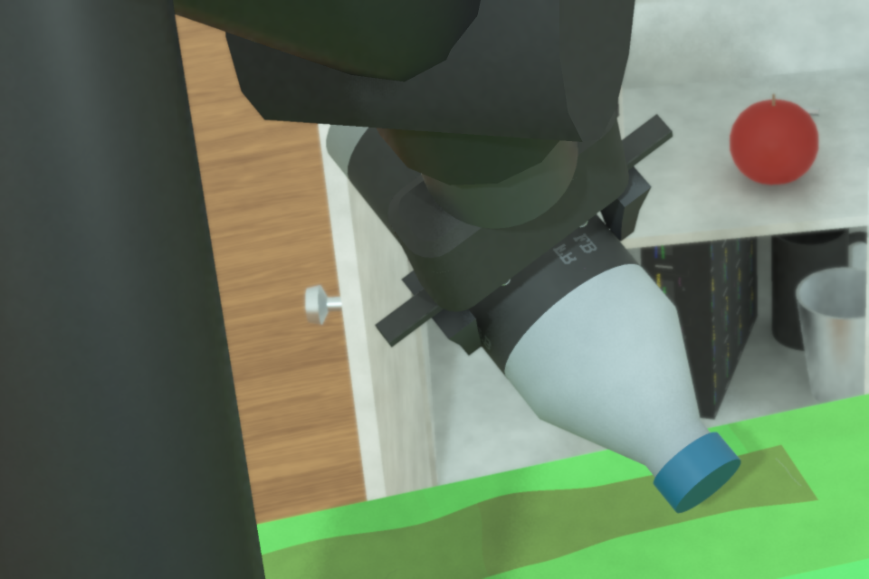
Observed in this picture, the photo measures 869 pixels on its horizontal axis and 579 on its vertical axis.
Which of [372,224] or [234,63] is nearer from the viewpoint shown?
[234,63]

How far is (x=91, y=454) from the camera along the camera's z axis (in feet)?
1.39

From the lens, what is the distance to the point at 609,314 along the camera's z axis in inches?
30.13

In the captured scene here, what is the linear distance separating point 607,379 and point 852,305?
1.23 m

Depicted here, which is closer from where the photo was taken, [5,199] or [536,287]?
[5,199]

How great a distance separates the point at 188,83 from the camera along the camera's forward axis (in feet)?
10.60

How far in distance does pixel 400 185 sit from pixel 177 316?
38.4 centimetres

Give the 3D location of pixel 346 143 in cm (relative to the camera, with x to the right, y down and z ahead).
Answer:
(-3.4, -5.6, 81.9)

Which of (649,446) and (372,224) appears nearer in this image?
(649,446)

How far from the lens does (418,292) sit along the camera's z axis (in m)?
0.75

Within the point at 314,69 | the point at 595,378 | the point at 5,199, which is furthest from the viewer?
the point at 595,378

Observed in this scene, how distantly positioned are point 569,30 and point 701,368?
1394 mm

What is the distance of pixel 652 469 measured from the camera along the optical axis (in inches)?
30.40

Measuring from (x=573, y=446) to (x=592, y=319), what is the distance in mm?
1162

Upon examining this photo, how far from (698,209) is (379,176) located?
998mm

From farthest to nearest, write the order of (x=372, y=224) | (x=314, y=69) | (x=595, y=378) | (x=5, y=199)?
1. (x=372, y=224)
2. (x=595, y=378)
3. (x=314, y=69)
4. (x=5, y=199)

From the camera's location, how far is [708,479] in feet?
2.50

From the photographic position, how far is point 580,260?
0.78 m

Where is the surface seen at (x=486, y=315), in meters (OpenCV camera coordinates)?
(0.019, 0.009, 0.785)

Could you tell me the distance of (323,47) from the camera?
50.4 centimetres

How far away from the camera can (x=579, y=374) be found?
765 mm

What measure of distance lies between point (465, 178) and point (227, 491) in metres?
0.20

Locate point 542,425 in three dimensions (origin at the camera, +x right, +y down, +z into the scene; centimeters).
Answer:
(9.9, 12.4, 194.9)
